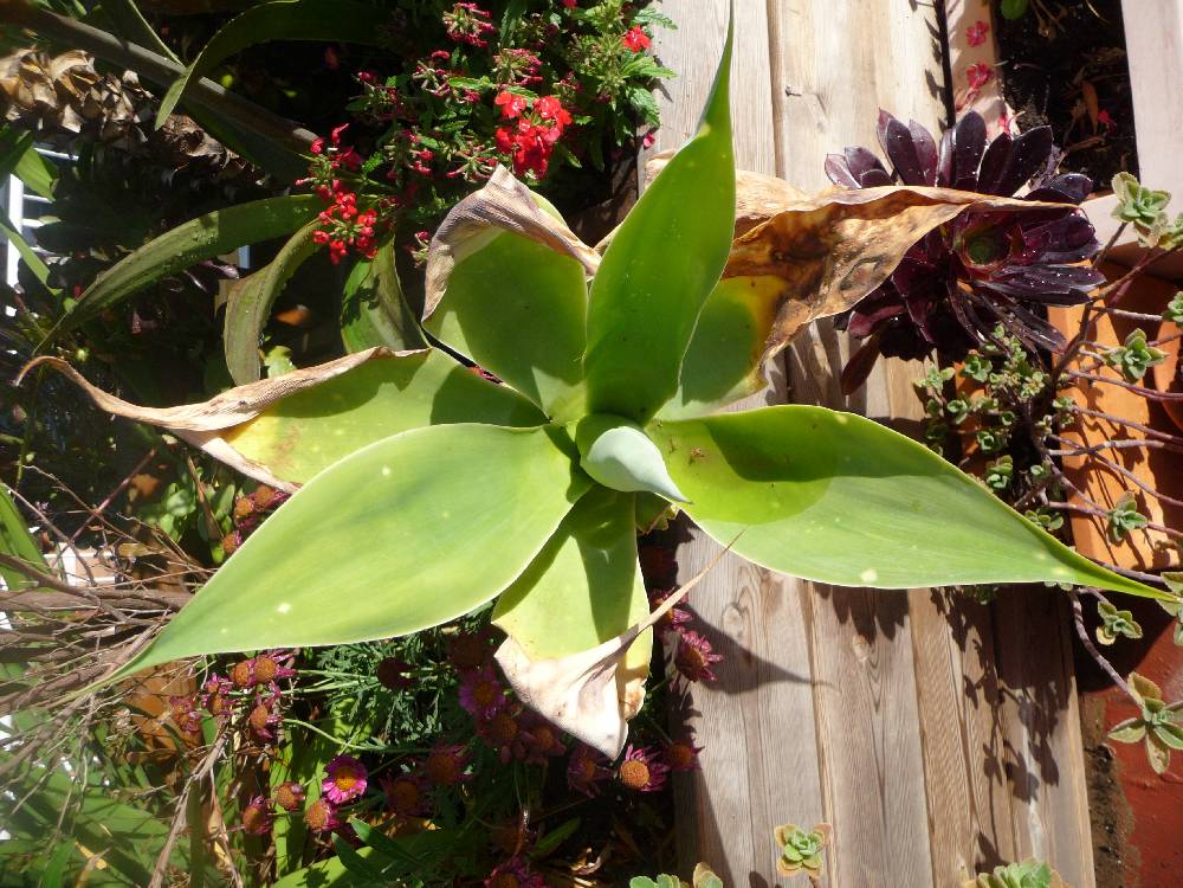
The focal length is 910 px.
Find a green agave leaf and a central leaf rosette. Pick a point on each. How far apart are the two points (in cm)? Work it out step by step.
Green agave leaf: pixel (858, 506), depth ~ 44.2 cm
Central leaf rosette: pixel (593, 438), depth ~ 46.8 cm
Difference across the image ~ 13.2 cm
Depth difference = 46.8 - 44.2 = 2.6 cm
Distance = sqrt(difference across the image**2 + depth difference**2) = sqrt(13.2**2 + 2.6**2) = 13.5 cm
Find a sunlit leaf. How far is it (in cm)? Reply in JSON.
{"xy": [324, 410], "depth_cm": 44.6}
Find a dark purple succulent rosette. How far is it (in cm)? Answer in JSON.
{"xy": [970, 244], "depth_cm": 63.0}
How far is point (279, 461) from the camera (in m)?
0.440
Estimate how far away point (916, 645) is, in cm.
63.9
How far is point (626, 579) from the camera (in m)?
0.454
